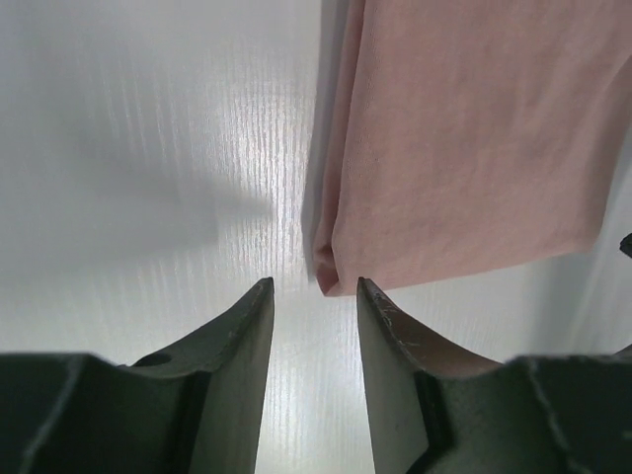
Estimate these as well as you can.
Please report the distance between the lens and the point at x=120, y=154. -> 0.130 meters
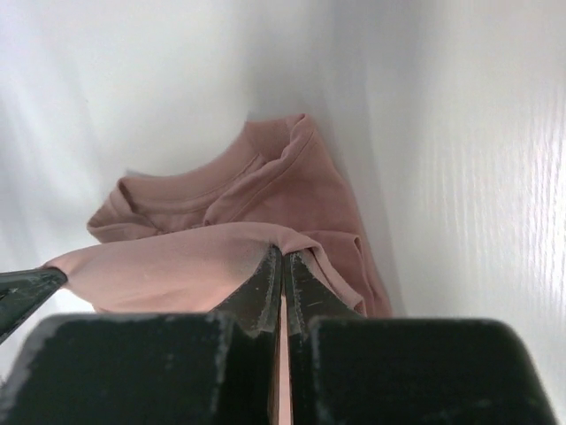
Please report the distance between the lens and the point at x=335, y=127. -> 0.193 meters
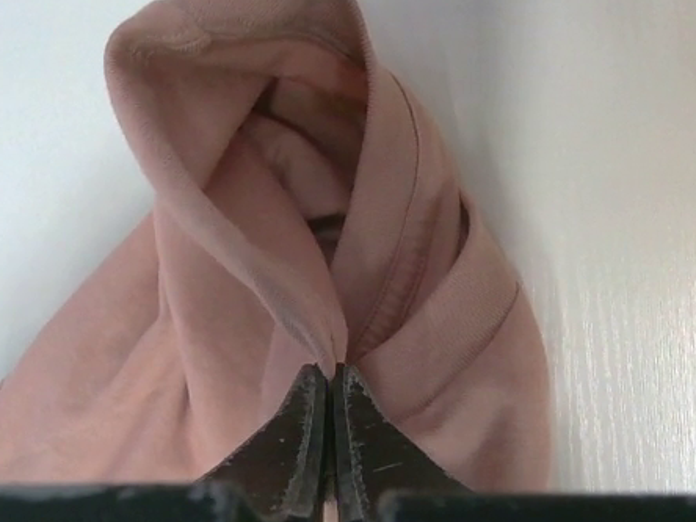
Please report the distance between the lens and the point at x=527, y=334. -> 0.185 meters
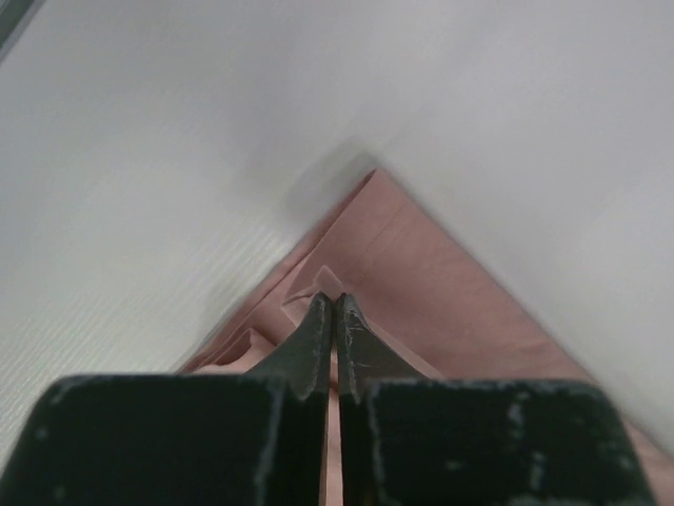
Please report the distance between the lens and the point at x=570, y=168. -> 0.198 meters
